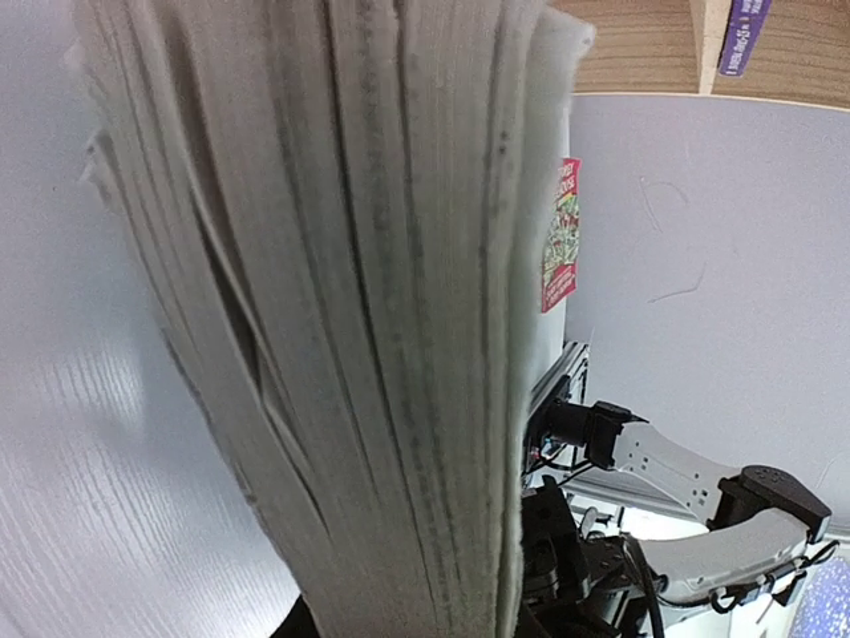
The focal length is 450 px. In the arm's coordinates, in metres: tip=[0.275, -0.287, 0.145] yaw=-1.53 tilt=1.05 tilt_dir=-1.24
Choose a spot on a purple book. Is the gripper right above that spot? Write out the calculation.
Purple book: pixel (753, 20)
Going straight down, the gripper lands at: (131, 403)
Gap right in the picture ≈ 0.184 m
Gap up in the picture ≈ 0.193 m
Picture right, in the arm's axes = (cos(yaw), sin(yaw)) = (cos(-1.53), sin(-1.53)) = (0.041, -0.999)
Picture up, in the arm's axes = (-sin(yaw), cos(yaw)) = (0.999, 0.041)
Move = gap right × picture right + gap up × picture up = 0.184 × (0.041, -0.999) + 0.193 × (0.999, 0.041) = (0.200, -0.176) m
Target = tip + move = (0.275, -0.287) + (0.200, -0.176) = (0.475, -0.463) m
Length of the move = √(0.200² + (-0.176)²) = 0.266 m
Lined up (within 0.02 m)? 0.266 ≥ 0.02, so no
